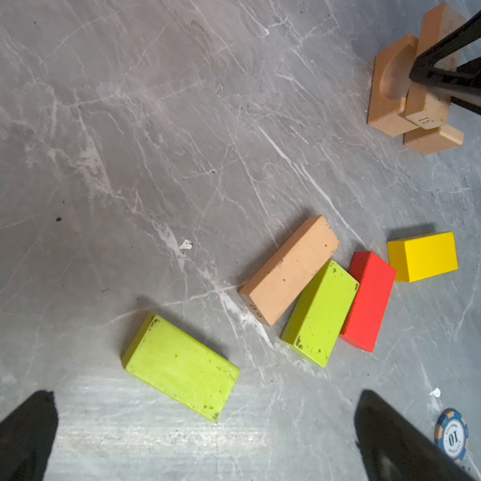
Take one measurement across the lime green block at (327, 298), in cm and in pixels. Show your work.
Physical size ≈ 6.0 cm
Edges: (302, 353), (342, 268)
Size in pixels = √((342 − 302)² + (353 − 268)²) = 94 px
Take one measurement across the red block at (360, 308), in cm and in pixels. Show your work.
Physical size ≈ 6.2 cm
Edges: (350, 343), (377, 256)
Size in pixels = √((377 − 350)² + (343 − 256)²) = 91 px
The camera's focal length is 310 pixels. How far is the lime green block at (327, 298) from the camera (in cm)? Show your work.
Depth = focal length × physical size ÷ size in pixels = 310 × 6.0 ÷ 94 = 19.8 cm
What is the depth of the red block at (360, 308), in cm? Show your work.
Depth = focal length × physical size ÷ size in pixels = 310 × 6.2 ÷ 91 = 21.1 cm
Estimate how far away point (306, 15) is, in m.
0.236
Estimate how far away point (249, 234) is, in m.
0.205
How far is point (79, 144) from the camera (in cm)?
16.9
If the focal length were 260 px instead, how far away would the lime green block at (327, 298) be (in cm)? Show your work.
Depth = focal length × physical size ÷ size in pixels = 260 × 6.0 ÷ 94 = 16.6 cm
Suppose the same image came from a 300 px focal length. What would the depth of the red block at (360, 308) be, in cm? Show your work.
Depth = focal length × physical size ÷ size in pixels = 300 × 6.2 ÷ 91 = 20.4 cm
